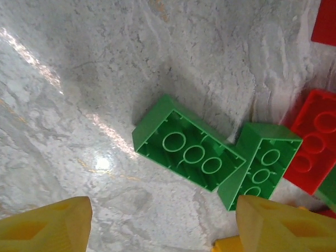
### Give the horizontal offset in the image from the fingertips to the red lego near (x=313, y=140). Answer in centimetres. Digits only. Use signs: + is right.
+10.0

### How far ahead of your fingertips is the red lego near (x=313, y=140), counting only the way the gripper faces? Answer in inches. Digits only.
2.2

